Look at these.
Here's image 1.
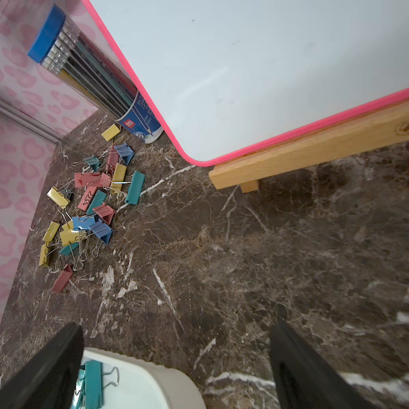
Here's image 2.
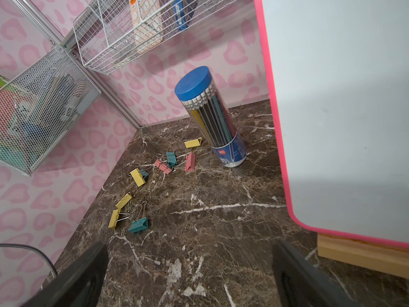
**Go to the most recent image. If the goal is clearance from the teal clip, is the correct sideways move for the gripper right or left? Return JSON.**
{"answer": "right"}

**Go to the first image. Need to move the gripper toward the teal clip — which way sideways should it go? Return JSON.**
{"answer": "left"}

